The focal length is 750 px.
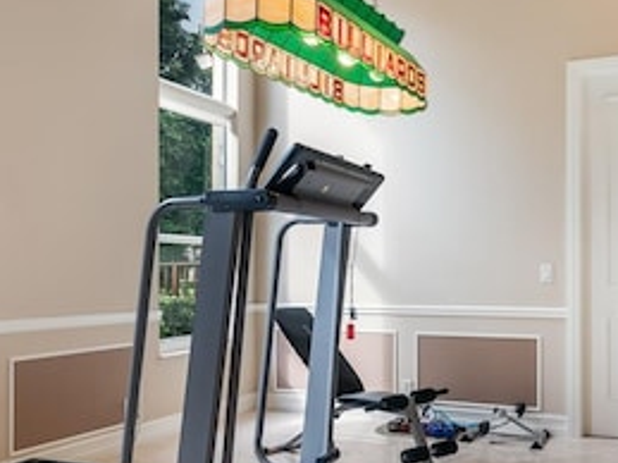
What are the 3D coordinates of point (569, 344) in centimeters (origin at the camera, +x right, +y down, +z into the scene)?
(184, 80, 515)

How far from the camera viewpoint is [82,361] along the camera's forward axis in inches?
186

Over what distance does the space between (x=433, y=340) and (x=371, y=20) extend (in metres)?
2.67

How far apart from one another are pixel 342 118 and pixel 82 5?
218 cm

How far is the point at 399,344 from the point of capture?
228 inches

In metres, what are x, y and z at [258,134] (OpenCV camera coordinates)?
(-0.41, -0.82, 6.51)

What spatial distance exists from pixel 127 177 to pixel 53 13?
3.61 feet

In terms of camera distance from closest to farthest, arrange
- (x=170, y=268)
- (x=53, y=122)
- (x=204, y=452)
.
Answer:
(x=204, y=452) < (x=53, y=122) < (x=170, y=268)

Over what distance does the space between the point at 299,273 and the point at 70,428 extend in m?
2.26

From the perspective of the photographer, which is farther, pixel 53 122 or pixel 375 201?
pixel 375 201

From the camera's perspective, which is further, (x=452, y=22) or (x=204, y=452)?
(x=452, y=22)

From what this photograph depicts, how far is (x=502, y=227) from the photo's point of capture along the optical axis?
5.43 meters

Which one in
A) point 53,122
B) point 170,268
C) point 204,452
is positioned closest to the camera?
point 204,452

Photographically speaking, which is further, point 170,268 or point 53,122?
point 170,268

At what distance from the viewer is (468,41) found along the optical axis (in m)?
5.64

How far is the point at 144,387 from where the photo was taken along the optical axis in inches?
203

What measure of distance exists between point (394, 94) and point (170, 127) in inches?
77.5

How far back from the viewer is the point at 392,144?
5877mm

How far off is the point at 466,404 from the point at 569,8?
2.96m

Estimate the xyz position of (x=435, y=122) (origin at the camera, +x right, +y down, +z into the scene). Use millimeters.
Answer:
(974, -821, 5709)

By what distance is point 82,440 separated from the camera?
4.67 meters

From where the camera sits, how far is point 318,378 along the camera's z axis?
299 cm

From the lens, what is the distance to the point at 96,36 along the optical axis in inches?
192
